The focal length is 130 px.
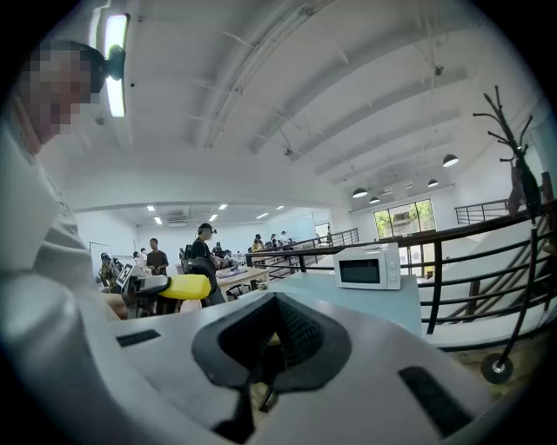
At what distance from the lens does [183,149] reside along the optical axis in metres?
2.14

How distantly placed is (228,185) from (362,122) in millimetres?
3654

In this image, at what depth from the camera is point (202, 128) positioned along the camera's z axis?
6.031ft

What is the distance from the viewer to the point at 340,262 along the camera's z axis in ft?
2.77

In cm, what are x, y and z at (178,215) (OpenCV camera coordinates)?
(-471.9, -36.0, 533.7)

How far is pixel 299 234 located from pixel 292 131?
430.0cm

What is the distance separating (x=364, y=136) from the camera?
121.59 inches

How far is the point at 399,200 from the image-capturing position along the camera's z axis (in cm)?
478.7

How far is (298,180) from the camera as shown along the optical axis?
13.902 feet

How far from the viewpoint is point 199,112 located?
5.483 ft

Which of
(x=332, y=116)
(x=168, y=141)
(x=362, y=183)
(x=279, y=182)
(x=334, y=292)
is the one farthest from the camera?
(x=362, y=183)

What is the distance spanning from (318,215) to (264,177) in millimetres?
3512

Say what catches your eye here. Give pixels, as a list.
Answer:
- cob (184, 287)

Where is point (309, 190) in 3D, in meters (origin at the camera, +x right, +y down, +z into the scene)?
(1.072, -1.157, 4.490)

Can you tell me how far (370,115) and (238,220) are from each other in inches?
247.97

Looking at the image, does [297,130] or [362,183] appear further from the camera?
[362,183]

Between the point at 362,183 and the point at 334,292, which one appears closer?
the point at 334,292

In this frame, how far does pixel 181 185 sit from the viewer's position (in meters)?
2.09
